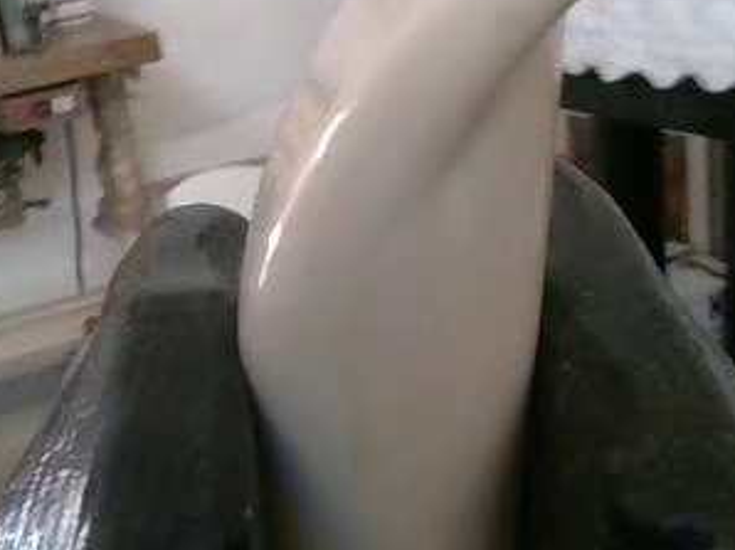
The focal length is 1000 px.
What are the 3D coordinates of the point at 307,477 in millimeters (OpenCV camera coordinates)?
(-4, 14, 67)

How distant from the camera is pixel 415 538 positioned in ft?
0.231

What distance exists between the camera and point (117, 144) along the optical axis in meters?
1.414

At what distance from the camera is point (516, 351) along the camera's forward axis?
0.066m

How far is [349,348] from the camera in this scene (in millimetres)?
62

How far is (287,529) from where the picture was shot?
0.070m

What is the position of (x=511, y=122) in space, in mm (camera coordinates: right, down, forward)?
(8, -9, 60)

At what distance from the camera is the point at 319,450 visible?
0.217 ft

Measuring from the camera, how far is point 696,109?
0.909m

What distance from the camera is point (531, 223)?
6.2cm

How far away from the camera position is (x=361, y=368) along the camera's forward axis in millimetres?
63

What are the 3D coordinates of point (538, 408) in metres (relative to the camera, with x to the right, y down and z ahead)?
(0.011, 0.009, 0.068)
